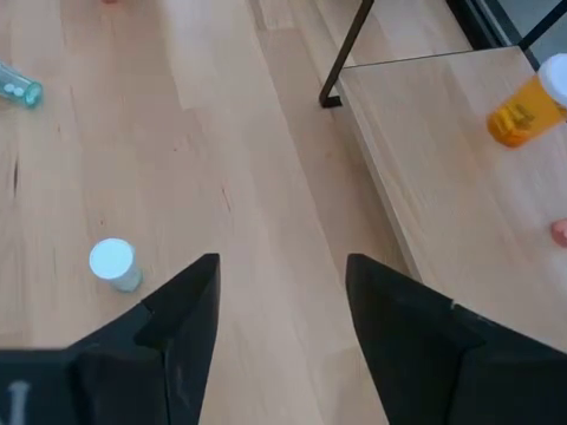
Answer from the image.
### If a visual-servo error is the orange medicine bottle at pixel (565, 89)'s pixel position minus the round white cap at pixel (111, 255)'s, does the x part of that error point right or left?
Right.

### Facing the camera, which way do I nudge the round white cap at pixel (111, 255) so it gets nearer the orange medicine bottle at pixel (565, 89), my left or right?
Left.

